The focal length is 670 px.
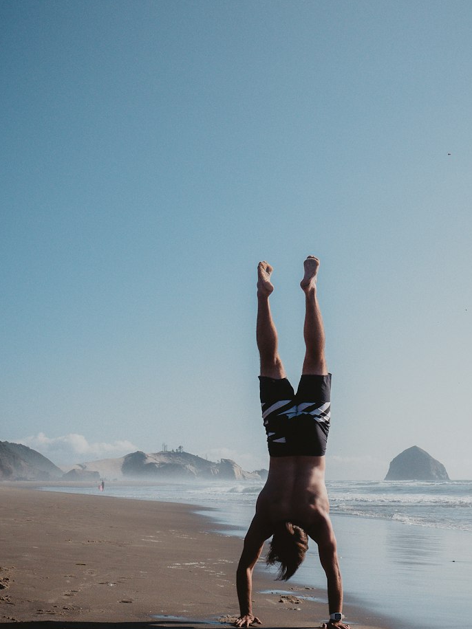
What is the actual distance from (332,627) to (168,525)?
1121 cm

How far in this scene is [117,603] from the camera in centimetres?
575

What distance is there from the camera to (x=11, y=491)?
107 feet

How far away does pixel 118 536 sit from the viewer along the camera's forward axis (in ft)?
38.6

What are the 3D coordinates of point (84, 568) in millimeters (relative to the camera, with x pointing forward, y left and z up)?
(7556, 1679, -2831)

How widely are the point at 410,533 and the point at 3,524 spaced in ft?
26.9

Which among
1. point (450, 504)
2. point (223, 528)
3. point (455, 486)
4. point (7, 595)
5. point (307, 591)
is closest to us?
point (7, 595)

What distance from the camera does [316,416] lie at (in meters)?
5.12

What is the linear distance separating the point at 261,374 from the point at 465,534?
36.0 feet

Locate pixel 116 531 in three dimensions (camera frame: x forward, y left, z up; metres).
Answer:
(12.98, 2.27, -4.16)

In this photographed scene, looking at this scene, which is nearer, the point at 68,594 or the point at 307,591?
the point at 68,594

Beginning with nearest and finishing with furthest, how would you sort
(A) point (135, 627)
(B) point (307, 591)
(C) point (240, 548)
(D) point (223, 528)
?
(A) point (135, 627) < (B) point (307, 591) < (C) point (240, 548) < (D) point (223, 528)

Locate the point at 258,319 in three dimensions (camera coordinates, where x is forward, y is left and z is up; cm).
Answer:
(553, -19, -5)

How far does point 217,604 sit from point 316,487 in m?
1.77

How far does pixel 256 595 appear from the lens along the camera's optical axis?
669 cm

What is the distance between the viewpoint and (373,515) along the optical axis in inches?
812

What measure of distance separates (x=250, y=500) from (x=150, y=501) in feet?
21.9

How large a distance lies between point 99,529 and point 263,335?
8926mm

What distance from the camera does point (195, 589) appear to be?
6.77m

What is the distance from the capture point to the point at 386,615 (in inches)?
229

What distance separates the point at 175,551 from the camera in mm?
10075

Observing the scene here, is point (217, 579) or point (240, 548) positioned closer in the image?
point (217, 579)

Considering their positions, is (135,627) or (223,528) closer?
(135,627)
